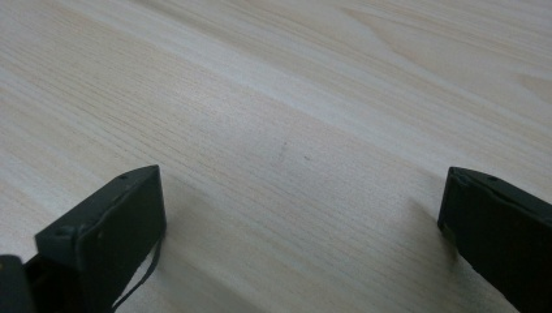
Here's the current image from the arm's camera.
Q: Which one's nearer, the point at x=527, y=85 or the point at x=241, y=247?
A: point at x=241, y=247
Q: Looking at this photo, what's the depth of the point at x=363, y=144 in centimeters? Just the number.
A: 11.5
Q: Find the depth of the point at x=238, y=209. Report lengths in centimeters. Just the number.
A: 10.3
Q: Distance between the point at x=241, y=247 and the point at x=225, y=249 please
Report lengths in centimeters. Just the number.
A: 0.5
